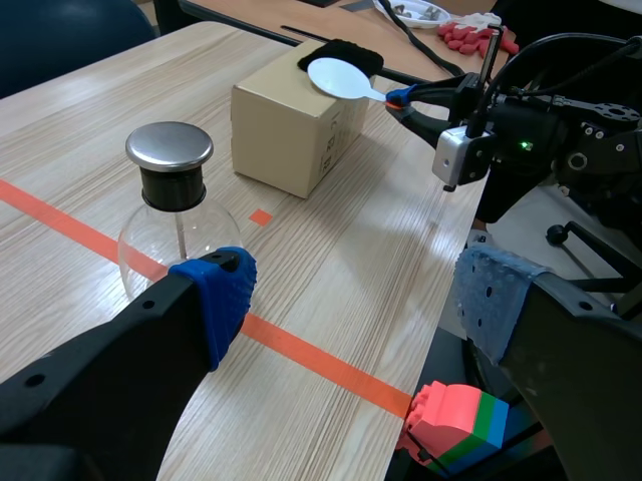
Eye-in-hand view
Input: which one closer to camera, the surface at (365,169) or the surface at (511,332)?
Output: the surface at (511,332)
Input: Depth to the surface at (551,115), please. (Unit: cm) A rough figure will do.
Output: approximately 33 centimetres
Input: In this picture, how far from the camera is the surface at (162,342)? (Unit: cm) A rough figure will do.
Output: approximately 9 centimetres
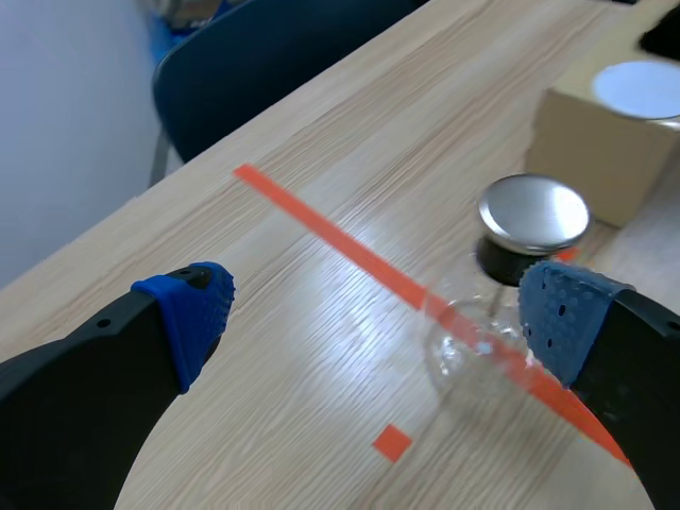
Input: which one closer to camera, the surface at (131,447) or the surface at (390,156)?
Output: the surface at (131,447)
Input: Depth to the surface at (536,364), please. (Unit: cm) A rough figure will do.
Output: approximately 30 centimetres
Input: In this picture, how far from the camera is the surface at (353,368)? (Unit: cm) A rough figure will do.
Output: approximately 32 centimetres
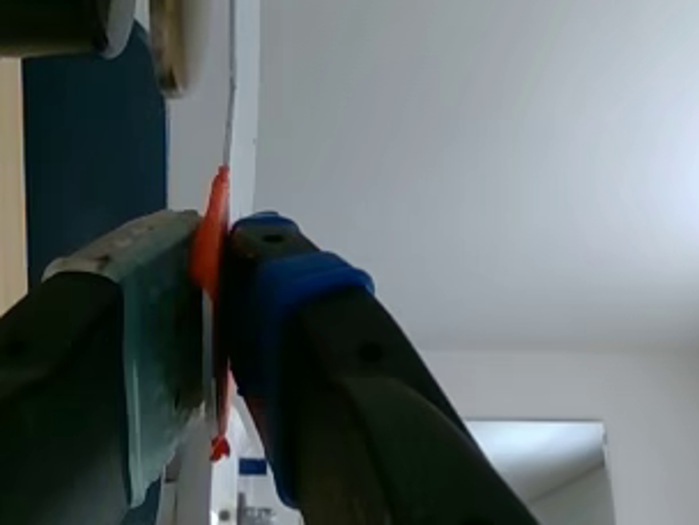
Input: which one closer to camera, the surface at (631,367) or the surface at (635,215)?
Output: the surface at (635,215)
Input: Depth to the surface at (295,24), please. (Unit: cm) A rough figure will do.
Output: approximately 145 centimetres
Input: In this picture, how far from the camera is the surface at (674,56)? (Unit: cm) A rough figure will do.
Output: approximately 151 centimetres
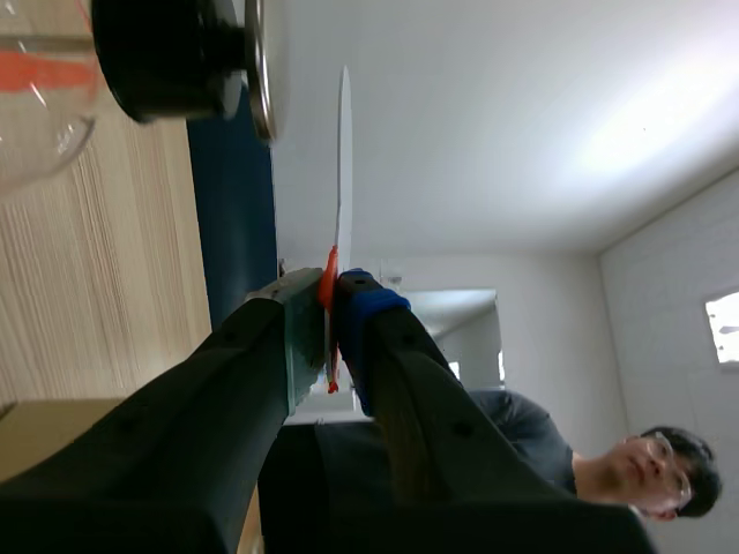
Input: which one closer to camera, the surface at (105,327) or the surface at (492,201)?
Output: the surface at (105,327)
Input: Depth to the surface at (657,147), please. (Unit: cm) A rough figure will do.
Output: approximately 169 centimetres
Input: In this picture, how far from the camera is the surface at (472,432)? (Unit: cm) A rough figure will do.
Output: approximately 6 centimetres
